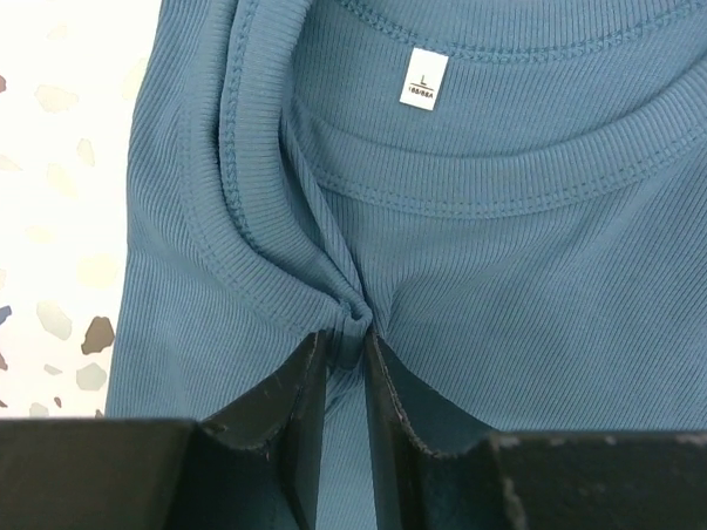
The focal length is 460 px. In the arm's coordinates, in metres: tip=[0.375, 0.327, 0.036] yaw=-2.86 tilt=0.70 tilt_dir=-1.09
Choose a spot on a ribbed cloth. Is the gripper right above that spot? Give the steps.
Ribbed cloth: at (517, 231)
Going straight down, the gripper lands at: (346, 340)
Offset right in the picture ≈ 0.054 m
Offset up in the picture ≈ 0.035 m
Picture right, in the arm's axes = (cos(yaw), sin(yaw)) = (cos(-2.86), sin(-2.86)) = (-0.961, -0.278)
Picture up, in the arm's axes = (-sin(yaw), cos(yaw)) = (0.278, -0.961)
Move = offset right × picture right + offset up × picture up = 0.054 × (-0.961, -0.278) + 0.035 × (0.278, -0.961) = (-0.042, -0.049) m
Goal = tip + move = (0.375, 0.327) + (-0.042, -0.049) = (0.333, 0.278) m
Distance to move = √((-0.042)² + (-0.049)²) = 0.065 m
Lined up (within 0.02 m)? 0.065 ≥ 0.02, so no
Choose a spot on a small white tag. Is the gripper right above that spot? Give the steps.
Small white tag: at (426, 69)
Going straight down, the gripper lands at: (346, 340)
Offset right in the picture ≈ 0.023 m
Offset up in the picture ≈ 0.085 m
Picture right, in the arm's axes = (cos(yaw), sin(yaw)) = (cos(-2.86), sin(-2.86)) = (-0.961, -0.278)
Picture up, in the arm's axes = (-sin(yaw), cos(yaw)) = (0.278, -0.961)
Move = offset right × picture right + offset up × picture up = 0.023 × (-0.961, -0.278) + 0.085 × (0.278, -0.961) = (0.002, -0.088) m
Goal = tip + move = (0.375, 0.327) + (0.002, -0.088) = (0.377, 0.239) m
Distance to move = √(0.002² + (-0.088)²) = 0.088 m
Lined up (within 0.02 m)? 0.088 ≥ 0.02, so no
